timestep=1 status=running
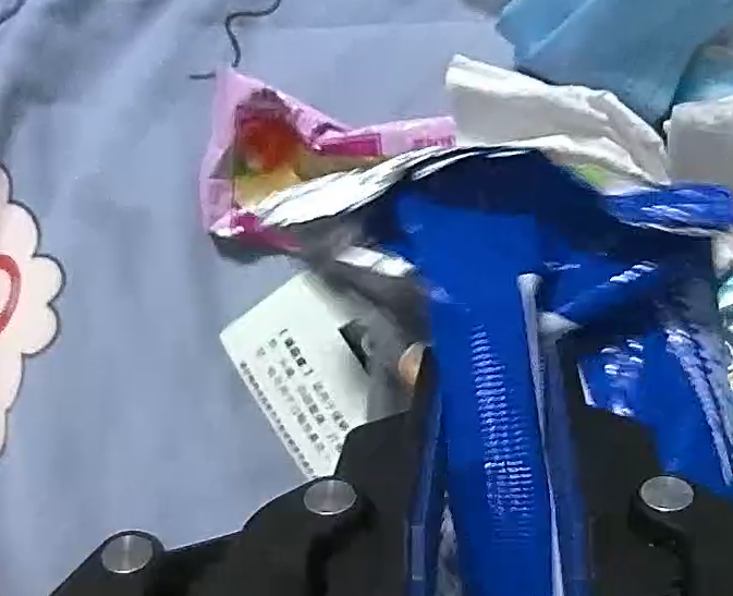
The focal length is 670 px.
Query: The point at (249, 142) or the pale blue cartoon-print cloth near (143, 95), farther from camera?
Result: pale blue cartoon-print cloth near (143, 95)
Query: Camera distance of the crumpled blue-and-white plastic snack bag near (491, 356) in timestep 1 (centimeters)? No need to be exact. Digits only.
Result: 11
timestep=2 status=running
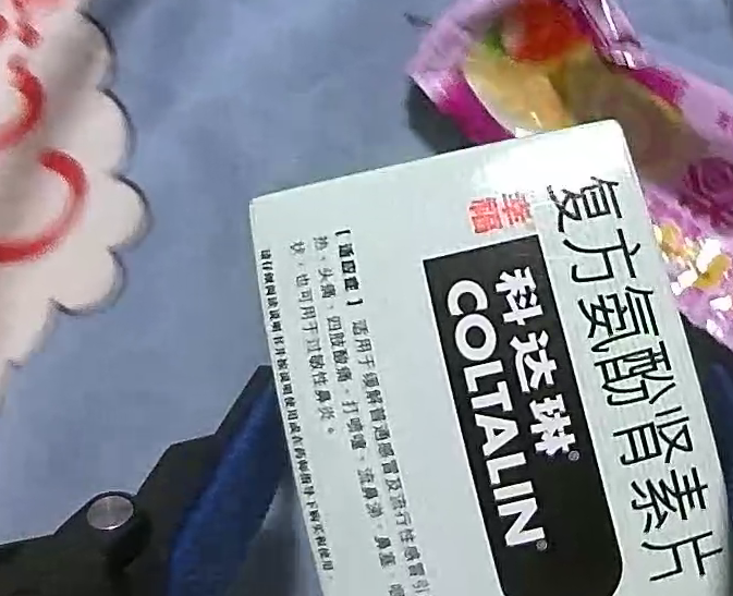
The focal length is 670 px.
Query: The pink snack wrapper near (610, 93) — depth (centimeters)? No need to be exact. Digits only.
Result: 13
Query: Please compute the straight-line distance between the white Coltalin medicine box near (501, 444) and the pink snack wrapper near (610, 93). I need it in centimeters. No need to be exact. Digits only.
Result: 8
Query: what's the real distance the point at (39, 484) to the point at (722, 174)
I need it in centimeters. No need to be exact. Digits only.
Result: 17
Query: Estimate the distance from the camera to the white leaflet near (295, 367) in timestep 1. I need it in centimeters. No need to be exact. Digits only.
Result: 17
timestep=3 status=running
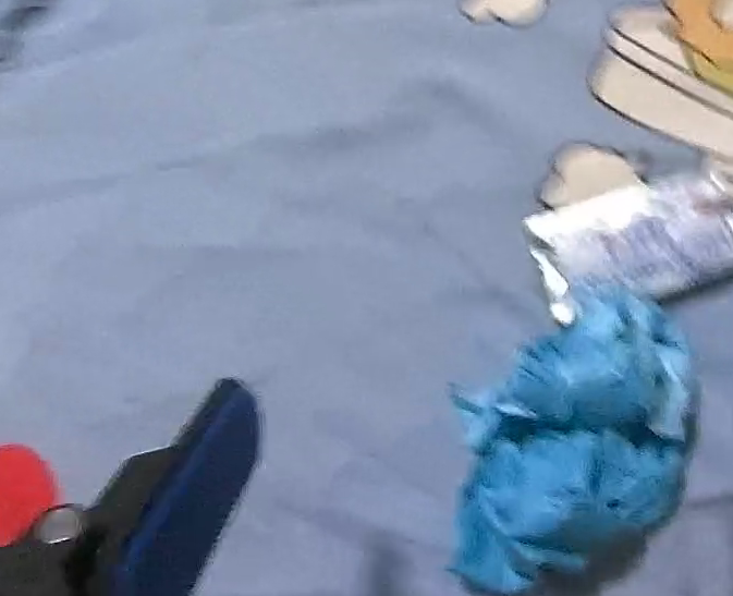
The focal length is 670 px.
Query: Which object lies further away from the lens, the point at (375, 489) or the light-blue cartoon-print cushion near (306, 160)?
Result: light-blue cartoon-print cushion near (306, 160)
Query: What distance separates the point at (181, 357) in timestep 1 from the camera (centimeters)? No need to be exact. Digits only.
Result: 19
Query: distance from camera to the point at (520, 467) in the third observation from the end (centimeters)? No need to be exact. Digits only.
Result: 10
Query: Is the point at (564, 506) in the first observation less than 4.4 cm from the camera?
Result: No.
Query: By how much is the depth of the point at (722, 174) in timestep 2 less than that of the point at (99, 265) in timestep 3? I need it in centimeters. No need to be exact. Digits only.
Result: 8
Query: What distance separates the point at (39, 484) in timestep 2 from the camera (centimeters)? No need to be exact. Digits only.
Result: 14
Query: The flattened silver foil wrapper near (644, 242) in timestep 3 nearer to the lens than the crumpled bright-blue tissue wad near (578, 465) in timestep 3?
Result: No.
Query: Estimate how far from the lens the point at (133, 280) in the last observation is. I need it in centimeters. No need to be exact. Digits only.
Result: 20
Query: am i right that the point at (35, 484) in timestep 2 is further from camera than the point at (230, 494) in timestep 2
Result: Yes.
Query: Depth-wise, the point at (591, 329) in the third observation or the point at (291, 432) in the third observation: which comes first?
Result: point at (591, 329) in the third observation
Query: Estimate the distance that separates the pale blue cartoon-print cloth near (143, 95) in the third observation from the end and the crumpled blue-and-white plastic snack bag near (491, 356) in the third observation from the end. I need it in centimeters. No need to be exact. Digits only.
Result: 16
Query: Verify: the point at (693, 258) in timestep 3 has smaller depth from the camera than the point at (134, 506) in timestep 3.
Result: No.
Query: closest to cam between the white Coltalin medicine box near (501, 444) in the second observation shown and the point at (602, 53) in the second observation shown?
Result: white Coltalin medicine box near (501, 444) in the second observation shown
